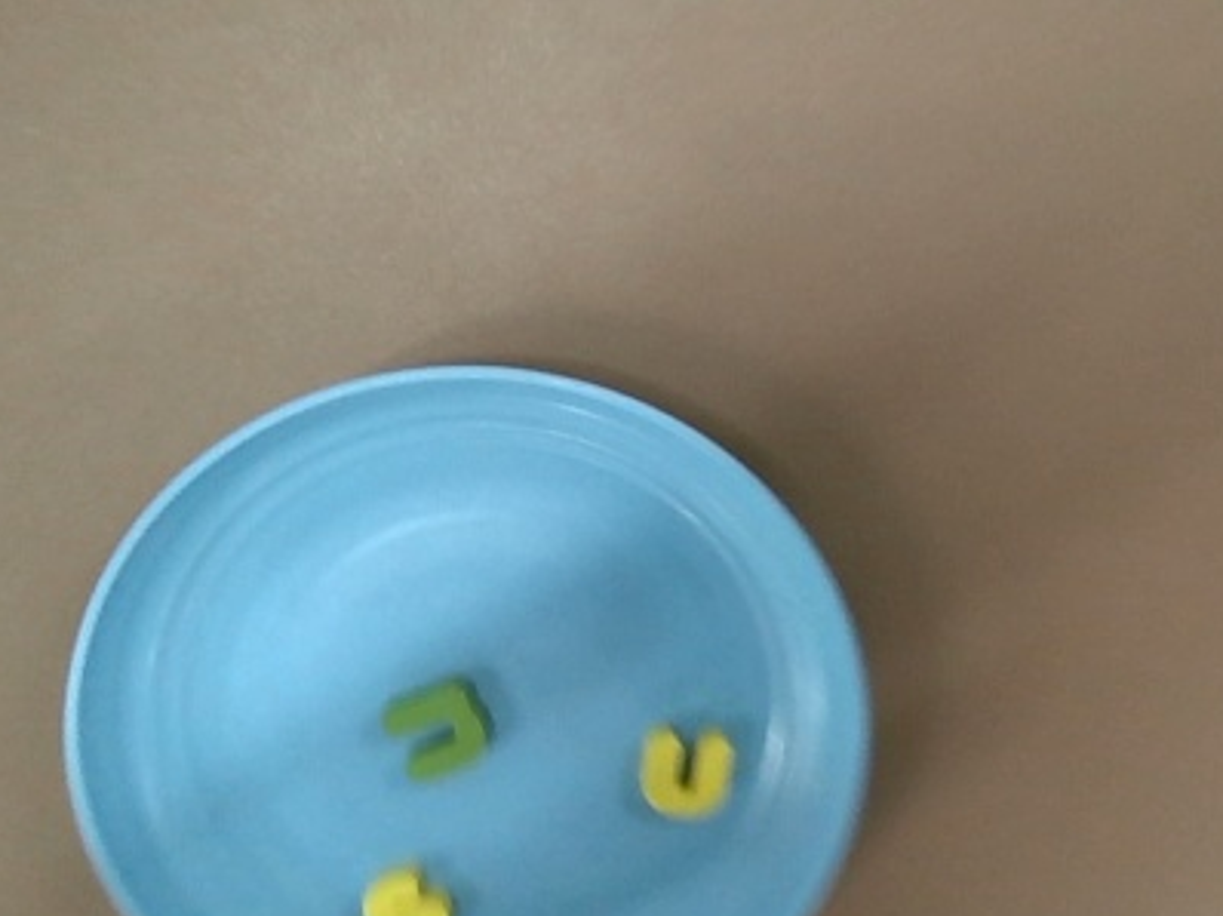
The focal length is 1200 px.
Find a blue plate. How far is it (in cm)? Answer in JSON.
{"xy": [530, 539], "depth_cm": 30.8}
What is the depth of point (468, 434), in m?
0.293
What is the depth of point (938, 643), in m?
0.342
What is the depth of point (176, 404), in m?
0.289
